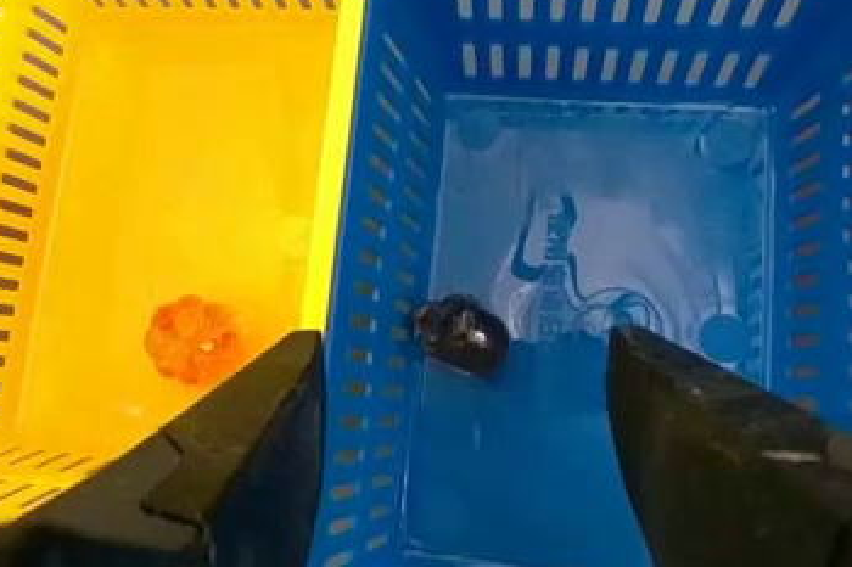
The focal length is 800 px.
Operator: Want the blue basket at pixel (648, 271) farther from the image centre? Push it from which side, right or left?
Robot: left
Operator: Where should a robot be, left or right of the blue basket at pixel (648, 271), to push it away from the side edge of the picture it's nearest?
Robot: right
